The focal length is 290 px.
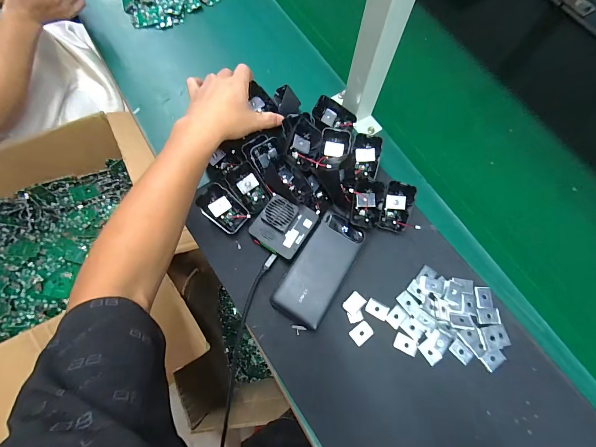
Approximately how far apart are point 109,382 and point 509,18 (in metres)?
0.983

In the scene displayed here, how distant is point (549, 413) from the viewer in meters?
0.362

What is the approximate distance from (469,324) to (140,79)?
0.666 meters

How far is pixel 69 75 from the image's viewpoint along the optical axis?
0.689 meters

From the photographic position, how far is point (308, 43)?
55.1 cm

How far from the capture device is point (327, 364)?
1.228 feet

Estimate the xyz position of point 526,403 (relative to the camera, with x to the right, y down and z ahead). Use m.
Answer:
(0.285, 0.225, 0.367)

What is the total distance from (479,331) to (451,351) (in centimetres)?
4.7

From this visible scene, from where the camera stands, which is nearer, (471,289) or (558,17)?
(471,289)

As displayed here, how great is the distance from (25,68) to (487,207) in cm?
90.2

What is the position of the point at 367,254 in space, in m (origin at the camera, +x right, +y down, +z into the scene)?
(0.099, 0.044, 0.417)

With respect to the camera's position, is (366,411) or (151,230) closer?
(151,230)

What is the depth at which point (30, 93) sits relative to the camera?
2.075ft

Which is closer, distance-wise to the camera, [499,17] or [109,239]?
[109,239]

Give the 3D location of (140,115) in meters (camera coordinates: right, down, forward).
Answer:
(-0.271, -0.186, 0.506)

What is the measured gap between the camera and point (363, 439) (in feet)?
1.181

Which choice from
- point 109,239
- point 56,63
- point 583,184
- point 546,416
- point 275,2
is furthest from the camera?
point 56,63

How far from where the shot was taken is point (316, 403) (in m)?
0.362

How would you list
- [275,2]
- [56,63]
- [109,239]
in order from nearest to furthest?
[109,239]
[275,2]
[56,63]

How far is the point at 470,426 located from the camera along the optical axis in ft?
1.182

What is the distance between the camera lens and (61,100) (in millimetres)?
679

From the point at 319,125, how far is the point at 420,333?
13.17 inches

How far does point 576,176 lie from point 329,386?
20.11 inches
